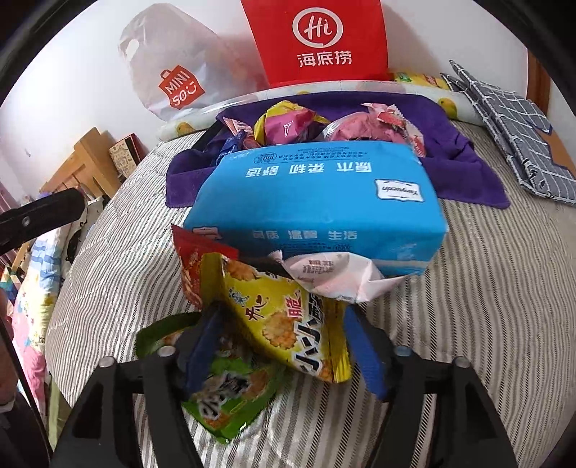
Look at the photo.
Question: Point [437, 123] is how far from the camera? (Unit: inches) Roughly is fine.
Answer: 8

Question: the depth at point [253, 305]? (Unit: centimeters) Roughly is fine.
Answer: 10

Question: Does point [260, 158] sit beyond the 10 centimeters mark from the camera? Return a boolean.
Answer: True

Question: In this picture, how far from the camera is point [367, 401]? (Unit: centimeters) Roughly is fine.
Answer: 10

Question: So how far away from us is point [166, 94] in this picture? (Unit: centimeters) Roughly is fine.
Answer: 33

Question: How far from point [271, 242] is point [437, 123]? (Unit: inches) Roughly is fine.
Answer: 11

